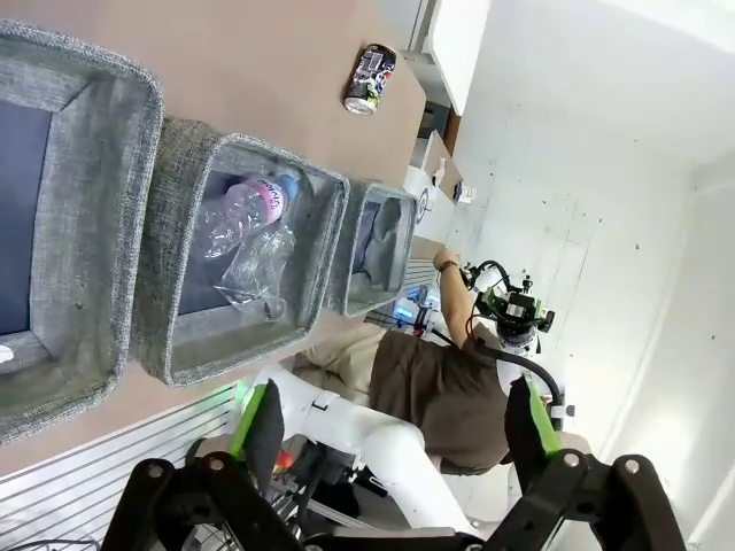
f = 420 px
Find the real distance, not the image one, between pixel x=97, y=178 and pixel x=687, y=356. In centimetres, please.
327.7 cm
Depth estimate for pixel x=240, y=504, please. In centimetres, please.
8.1 cm
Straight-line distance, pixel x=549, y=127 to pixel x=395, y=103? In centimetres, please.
298.8 cm
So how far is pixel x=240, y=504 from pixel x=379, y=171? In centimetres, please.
79.8 cm
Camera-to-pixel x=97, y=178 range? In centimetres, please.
24.3 cm
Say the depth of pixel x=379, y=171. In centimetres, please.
82.8 cm
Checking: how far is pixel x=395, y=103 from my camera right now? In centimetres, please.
79.1 cm
